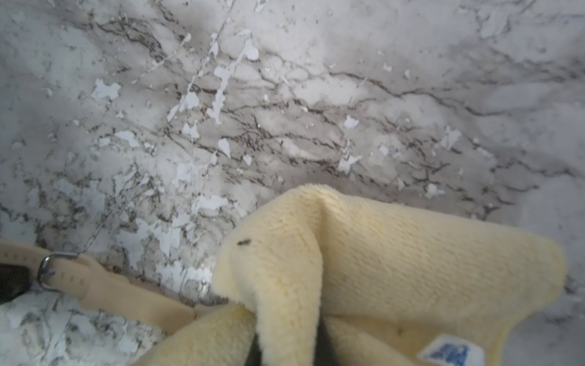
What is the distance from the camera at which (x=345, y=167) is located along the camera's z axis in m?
0.113

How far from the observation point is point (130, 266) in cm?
11.5

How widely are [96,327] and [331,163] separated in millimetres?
142

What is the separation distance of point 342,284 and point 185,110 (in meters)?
0.106

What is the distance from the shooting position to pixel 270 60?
0.114 m

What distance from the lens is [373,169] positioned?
0.370 ft

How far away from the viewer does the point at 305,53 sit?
0.372 ft

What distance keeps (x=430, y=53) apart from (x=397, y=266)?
3.72 inches

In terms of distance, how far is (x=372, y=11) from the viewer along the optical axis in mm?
113

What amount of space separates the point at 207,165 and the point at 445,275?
111mm

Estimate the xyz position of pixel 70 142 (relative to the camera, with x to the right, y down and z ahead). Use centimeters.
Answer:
(-11.8, -2.0, 11.6)

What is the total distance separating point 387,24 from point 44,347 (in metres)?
0.231

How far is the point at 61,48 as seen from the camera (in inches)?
4.57

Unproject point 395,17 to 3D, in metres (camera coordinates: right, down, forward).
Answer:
(0.051, -0.076, 0.113)

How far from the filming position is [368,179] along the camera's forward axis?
4.44 inches

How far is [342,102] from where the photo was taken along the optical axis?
113mm

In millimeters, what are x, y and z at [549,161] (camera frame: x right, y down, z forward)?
(119, -9, 112)

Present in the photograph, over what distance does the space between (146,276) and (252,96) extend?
10.0 cm
